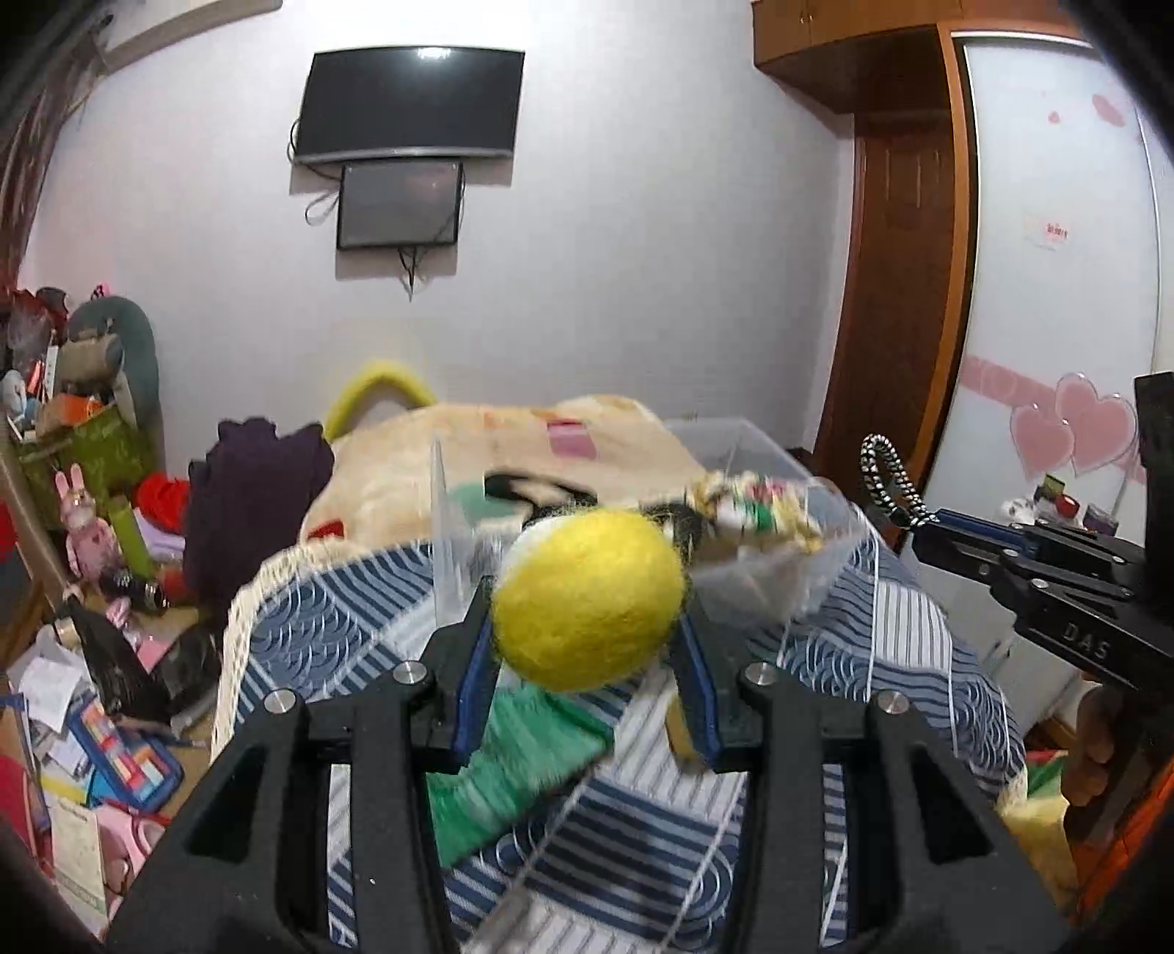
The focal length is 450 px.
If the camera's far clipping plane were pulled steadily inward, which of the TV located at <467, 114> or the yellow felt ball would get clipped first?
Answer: the TV
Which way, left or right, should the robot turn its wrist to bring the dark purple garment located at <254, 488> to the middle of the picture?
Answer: left
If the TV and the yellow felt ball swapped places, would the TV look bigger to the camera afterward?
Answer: yes
